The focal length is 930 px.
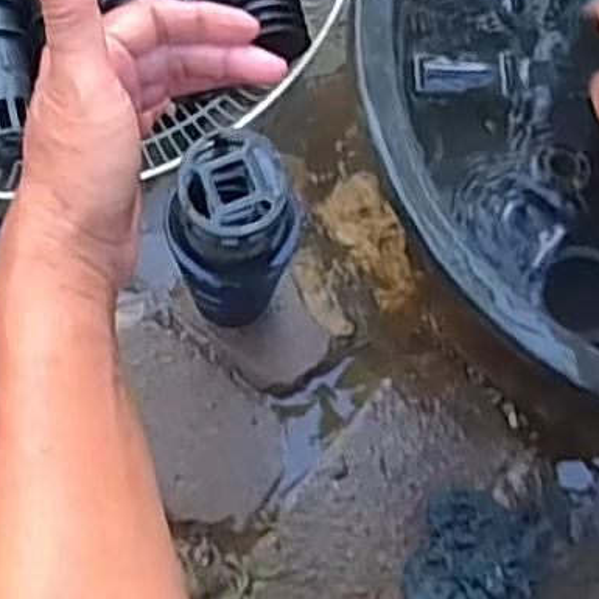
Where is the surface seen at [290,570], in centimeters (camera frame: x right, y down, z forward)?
(-0.8, 16.7, 61.9)

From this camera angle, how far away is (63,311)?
0.978 ft

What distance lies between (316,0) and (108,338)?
0.428m

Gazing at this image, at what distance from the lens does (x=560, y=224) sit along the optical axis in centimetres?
52.5

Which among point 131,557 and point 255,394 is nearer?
point 131,557

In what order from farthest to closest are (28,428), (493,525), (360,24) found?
(493,525)
(360,24)
(28,428)

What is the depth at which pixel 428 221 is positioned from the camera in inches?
19.83

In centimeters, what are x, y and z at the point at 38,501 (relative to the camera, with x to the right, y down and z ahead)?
(-7.7, 5.9, 28.0)

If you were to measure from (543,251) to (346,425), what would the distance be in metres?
0.189

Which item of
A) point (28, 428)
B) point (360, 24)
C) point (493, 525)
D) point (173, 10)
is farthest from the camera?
point (493, 525)

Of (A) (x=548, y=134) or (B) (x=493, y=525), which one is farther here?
(B) (x=493, y=525)

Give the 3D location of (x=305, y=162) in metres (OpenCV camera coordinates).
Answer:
(0.004, -0.098, 0.661)

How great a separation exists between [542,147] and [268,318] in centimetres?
21.7

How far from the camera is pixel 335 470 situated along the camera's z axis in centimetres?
63.3

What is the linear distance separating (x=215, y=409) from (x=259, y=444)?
36mm

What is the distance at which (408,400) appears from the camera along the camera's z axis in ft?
2.106

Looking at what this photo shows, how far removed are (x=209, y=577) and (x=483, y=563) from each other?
0.549 feet

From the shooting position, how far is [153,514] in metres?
0.306

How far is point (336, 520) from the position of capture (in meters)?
0.627

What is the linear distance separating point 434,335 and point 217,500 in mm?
182

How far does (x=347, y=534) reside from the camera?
626 millimetres

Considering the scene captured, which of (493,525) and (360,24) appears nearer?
(360,24)

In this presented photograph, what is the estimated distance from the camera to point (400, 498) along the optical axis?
63.1 centimetres
